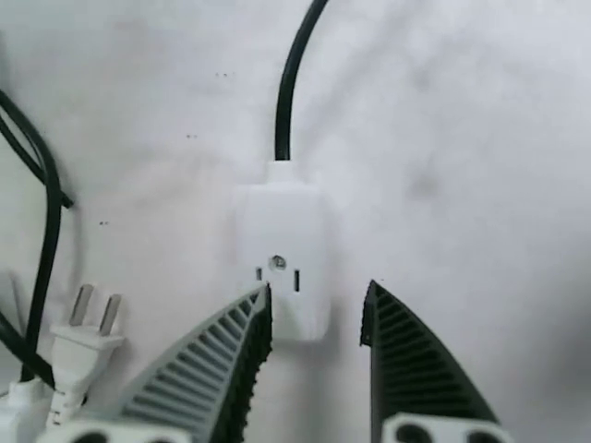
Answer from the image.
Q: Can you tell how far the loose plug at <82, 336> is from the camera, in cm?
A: About 15 centimeters.
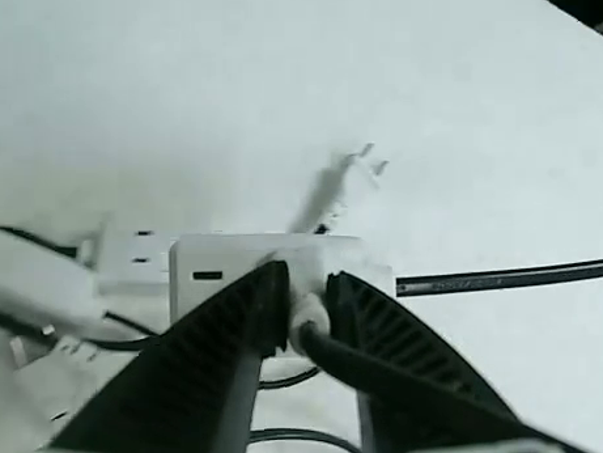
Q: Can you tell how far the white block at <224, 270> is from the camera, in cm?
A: About 16 centimeters.
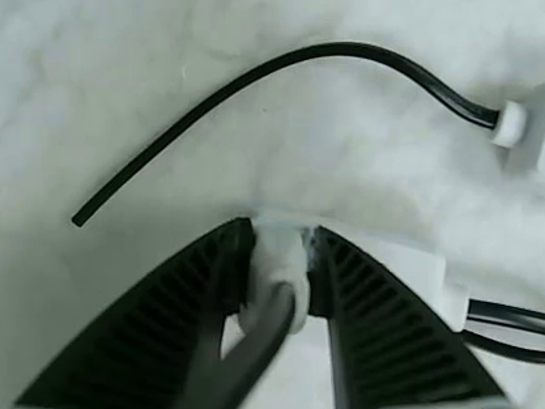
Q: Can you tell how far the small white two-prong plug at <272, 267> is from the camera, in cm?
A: About 12 centimeters.
